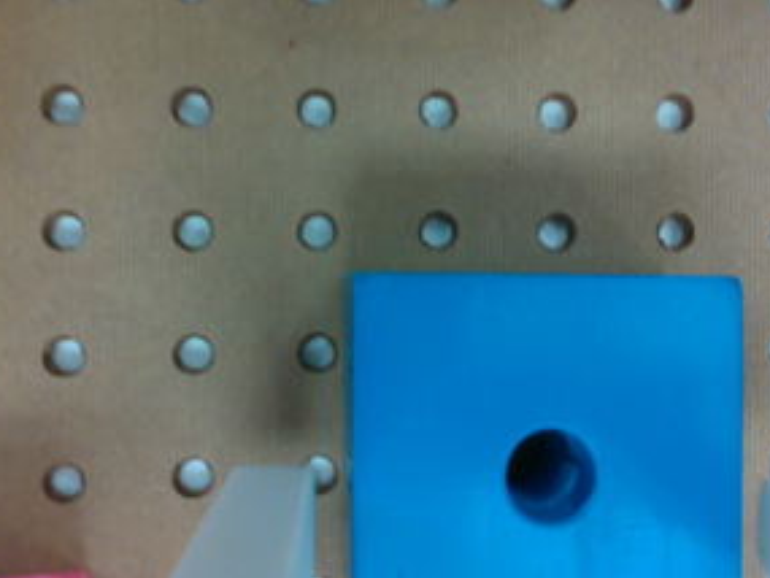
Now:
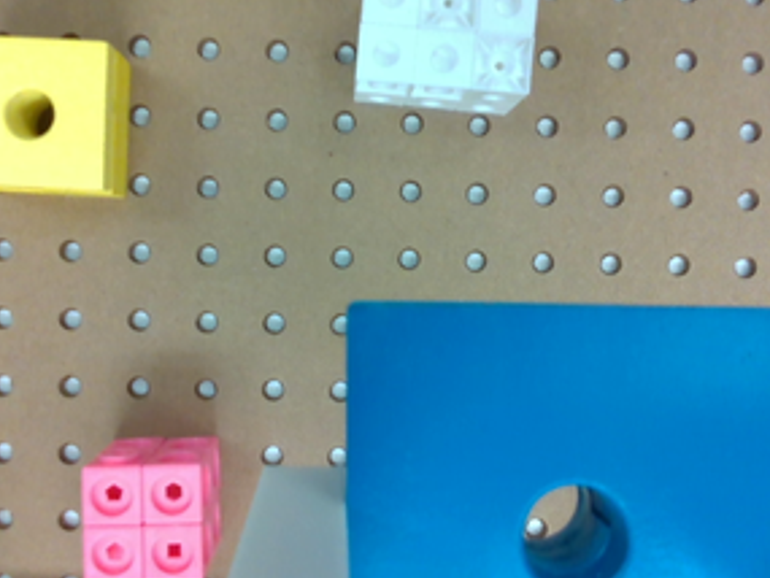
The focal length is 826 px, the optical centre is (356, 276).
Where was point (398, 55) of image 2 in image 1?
out of view
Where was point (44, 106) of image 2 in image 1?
out of view
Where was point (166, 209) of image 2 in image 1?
out of view
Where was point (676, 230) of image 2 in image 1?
out of view
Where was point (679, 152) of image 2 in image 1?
out of view
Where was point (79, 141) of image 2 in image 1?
out of view
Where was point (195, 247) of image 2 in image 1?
[41, 217]
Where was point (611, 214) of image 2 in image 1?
out of view
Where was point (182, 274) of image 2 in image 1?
[16, 267]
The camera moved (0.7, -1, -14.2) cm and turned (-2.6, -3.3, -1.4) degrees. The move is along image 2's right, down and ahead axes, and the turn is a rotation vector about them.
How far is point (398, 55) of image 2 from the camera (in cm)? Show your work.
In image 1: out of view, so can't triangulate
Depth by eye: about 27.3 cm
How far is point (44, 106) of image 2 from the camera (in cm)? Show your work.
In image 1: out of view, so can't triangulate
Depth by eye: about 29.9 cm
